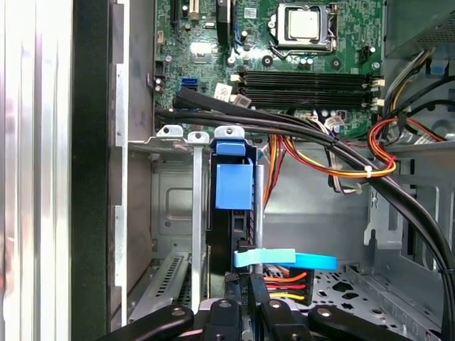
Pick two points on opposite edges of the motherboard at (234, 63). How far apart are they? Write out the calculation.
True size ≈ 24.2 cm
Endpoints: (154, 61), (380, 69)
Apparent size = sqrt((380 - 154)^2 + (69 - 61)^2) = 226 px
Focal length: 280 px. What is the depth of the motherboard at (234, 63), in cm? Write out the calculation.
Depth = focal length * true size / apparent size = 280 * 24.2 / 226 = 30.0 cm
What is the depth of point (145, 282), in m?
0.257
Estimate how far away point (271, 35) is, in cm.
29.9
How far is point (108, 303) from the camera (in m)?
0.148
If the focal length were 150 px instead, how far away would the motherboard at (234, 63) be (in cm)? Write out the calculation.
Depth = focal length * true size / apparent size = 150 * 24.2 / 226 = 16.1 cm
